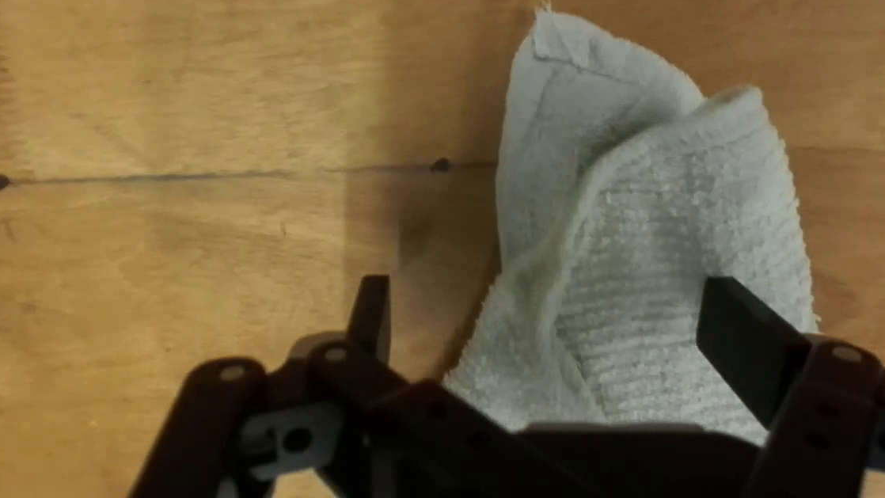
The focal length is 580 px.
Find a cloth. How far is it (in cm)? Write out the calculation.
Location: (647, 199)
Opposite edges: (498, 212), (810, 279)
Span in pixels = sqrt((810 - 498)^2 + (279 - 212)^2) = 319 px
Physical span ≈ 8.9 cm
Distance = focal length * physical span / span in pixels = 580 * 8.9 / 319 = 16.2 cm
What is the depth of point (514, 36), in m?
0.18
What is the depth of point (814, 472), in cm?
7.7
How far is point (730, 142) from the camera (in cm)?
15.0
